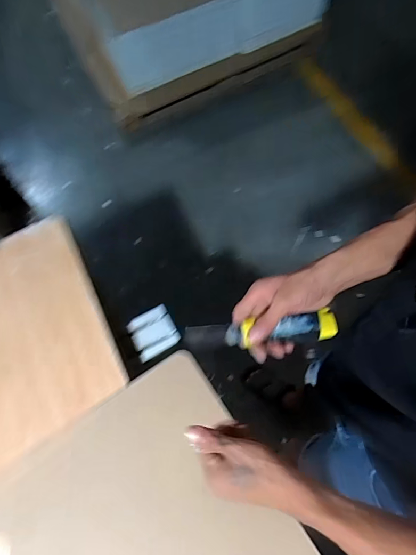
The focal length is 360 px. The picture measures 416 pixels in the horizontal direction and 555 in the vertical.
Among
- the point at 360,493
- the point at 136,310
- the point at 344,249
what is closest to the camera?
the point at 344,249

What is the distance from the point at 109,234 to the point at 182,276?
40.6 cm

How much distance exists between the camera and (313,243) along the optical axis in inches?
66.01

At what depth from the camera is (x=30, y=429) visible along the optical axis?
579 millimetres

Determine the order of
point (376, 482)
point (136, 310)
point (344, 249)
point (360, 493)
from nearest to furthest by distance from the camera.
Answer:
point (344, 249)
point (376, 482)
point (360, 493)
point (136, 310)

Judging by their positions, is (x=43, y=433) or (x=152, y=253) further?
(x=152, y=253)

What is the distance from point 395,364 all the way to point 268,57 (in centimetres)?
217.6

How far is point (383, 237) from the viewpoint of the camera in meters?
0.439

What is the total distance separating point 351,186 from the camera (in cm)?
166.6

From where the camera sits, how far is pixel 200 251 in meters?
1.696

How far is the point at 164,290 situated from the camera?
65.19 inches

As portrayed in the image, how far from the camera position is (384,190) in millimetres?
1598

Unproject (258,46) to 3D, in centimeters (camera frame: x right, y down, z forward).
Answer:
(28.0, -129.9, 200.3)

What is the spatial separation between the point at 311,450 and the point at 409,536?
1.960 feet

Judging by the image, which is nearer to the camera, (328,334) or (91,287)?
(328,334)

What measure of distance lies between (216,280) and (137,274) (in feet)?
1.217

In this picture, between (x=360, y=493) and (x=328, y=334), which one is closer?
(x=328, y=334)

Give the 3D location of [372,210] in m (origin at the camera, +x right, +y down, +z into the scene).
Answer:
(0.732, -0.301, 1.625)

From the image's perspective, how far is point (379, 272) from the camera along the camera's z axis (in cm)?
45.5

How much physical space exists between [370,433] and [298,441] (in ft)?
3.371

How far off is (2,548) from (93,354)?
30.5cm

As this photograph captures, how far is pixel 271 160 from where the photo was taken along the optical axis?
198.0cm

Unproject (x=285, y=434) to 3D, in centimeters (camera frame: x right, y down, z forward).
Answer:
(28.6, 58.3, 135.6)
